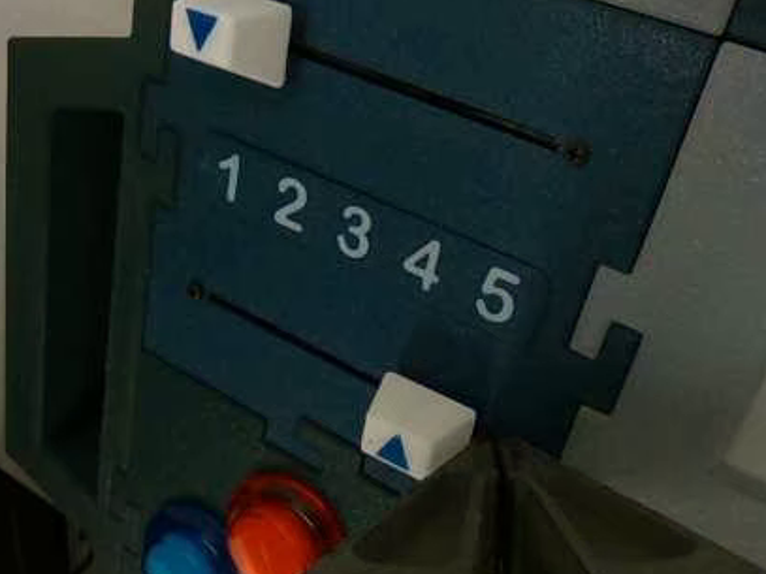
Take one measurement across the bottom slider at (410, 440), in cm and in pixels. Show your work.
Real size ≈ 1.6 cm
Endpoints: (396, 471), (434, 390)
Apparent size = √((434 − 396)² + (471 − 390)²) = 89 px
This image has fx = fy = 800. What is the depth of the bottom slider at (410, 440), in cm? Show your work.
Distance from the camera = focal length × real size / apparent size = 800 × 1.6 / 89 = 14.4 cm
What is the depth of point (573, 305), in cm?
13.2
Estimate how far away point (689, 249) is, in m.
0.12
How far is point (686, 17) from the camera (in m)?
0.11
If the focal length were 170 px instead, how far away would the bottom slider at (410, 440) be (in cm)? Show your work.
Distance from the camera = focal length × real size / apparent size = 170 × 1.6 / 89 = 3.1 cm
